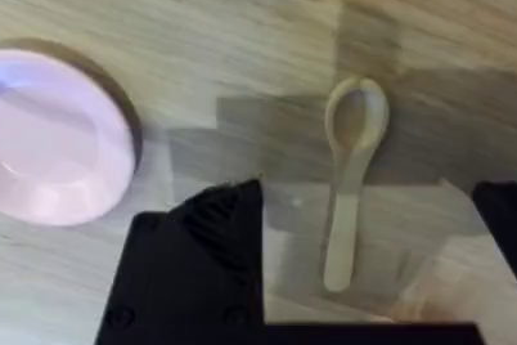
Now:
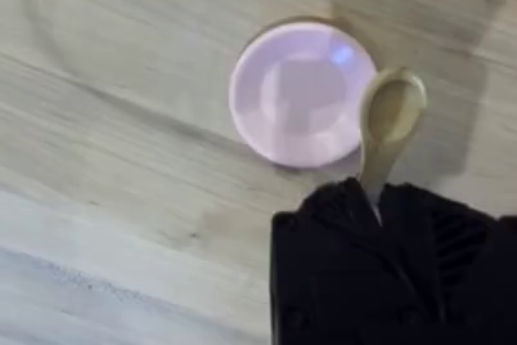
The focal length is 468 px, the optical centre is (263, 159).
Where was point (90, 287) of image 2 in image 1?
out of view
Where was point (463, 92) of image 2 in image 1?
[249, 134]
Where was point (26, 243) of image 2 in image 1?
out of view
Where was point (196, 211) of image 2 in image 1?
out of view
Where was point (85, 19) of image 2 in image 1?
out of view
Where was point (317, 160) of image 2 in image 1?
[74, 218]
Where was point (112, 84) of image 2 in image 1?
out of view
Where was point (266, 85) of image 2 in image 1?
out of view
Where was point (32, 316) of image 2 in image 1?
out of view
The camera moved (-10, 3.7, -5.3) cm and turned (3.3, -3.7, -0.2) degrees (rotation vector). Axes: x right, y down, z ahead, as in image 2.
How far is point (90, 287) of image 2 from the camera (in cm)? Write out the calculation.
Match in image 1: out of view, so can't triangulate
Depth by eye: about 33.6 cm
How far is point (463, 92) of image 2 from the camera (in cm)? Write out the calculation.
Match in image 1: (249, 134)
Lens distortion: small
With the camera's turn undone = (249, 134) rotated by (-3.3, 3.7, 0.2) degrees = (279, 161)
Disparity in x = 279 - 463 = -184 px
Pixels from centre = 279 - 263 = 16 px
Depth = (focal length * move right - pixels from centre * move ahead) / disparity = (468 * (-10) - 16 * (-5.3)) / (-184) = (-4680 - (-84.8)) / (-184) = -4595.2 / (-184) = 25.0 cm
